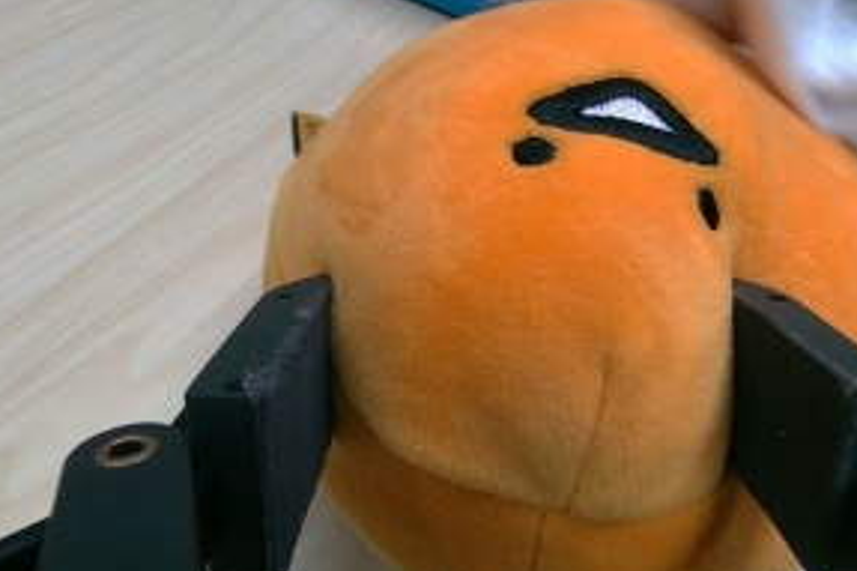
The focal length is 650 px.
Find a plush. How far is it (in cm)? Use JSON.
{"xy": [565, 168], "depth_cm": 8.0}
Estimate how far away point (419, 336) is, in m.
0.078
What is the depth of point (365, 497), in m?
0.087
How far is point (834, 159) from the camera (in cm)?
10.0
